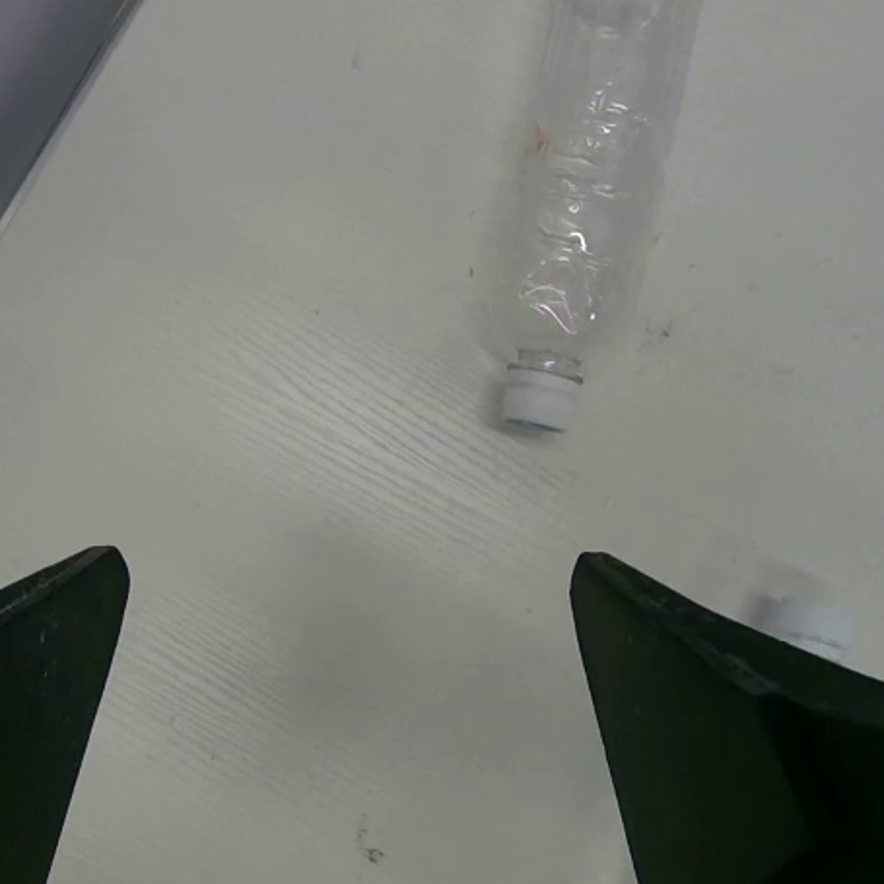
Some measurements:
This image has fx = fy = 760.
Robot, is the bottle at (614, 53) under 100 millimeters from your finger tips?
No.
